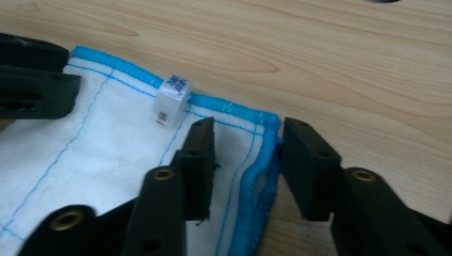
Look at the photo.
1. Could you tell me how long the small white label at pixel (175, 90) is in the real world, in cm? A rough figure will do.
That's around 2 centimeters.
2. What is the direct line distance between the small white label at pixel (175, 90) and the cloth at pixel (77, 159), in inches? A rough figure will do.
It's about 2 inches.
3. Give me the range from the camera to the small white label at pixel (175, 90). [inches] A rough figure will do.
It's 4 inches away.
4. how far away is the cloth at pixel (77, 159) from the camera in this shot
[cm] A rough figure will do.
9 centimeters from the camera.
